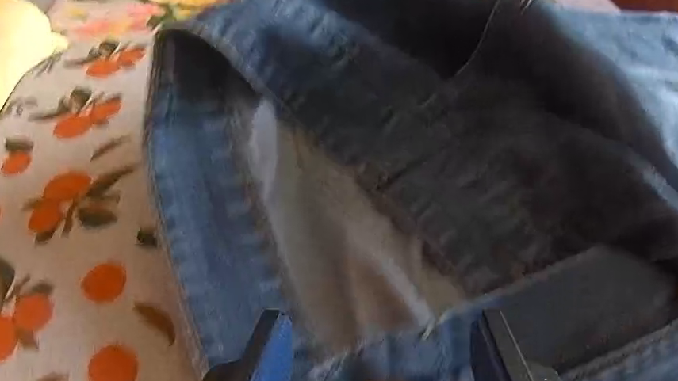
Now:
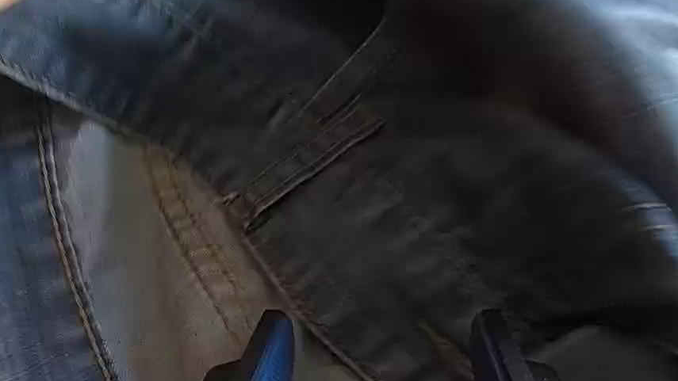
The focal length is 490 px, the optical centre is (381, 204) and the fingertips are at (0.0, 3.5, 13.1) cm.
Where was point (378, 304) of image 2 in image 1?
[471, 235]
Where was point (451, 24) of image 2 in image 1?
[518, 67]
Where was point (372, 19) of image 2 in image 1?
[464, 61]
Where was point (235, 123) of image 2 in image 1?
[361, 122]
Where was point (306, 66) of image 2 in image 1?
[412, 85]
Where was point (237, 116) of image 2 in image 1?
[364, 116]
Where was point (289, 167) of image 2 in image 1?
[403, 152]
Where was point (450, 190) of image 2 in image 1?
[515, 169]
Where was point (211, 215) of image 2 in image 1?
[344, 180]
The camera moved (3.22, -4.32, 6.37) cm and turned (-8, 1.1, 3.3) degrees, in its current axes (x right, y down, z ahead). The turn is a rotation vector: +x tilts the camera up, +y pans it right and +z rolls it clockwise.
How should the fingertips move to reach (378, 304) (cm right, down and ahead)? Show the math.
In image 1: (471, 235)
Lens distortion: small
Corrected for the turn = (471, 235) rotated by (8, -1.1, -3.3) degrees = (461, 162)
Shift in y = 162 - 304 = -142 px
Pixels from centre = 162 - 204 = -42 px
Depth = (focal length * move down - pixels from centre * move ahead) / shift = (490 * (-4.32) - (-42) * 6.37) / (-142) = (-2116.8 - (-267.54)) / (-142) = -1849.26 / (-142) = 13.0 cm
Right of the camera = (x - centre x) * depth / focal length = (378 - 381) * 13.0 / 490 = -0.1 cm
Down from the camera = (y - centre y) * depth / focal length = (304 - 204) * 13.0 / 490 = 2.7 cm
From the fingertips = (right, down, depth) - fingertips = (-0.1, 2.7, 13.0) - (0.0, 3.5, 13.1) = (-0.1, -0.8, -0.1) cm
Between the fingers? yes
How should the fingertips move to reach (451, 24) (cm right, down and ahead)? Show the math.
In image 1: (518, 67)
Lens distortion: too large to triangulate
Depth ≈ 14.3 cm
Right of the camera ≈ 2.2 cm
Down from the camera ≈ -5.6 cm
From the fingertips = (right, down, depth) - fingertips = (2.2, -5.6, 14.3) - (0.0, 3.5, 13.1) = (2.2, -9.1, 1.2) cm
Between the fingers? no
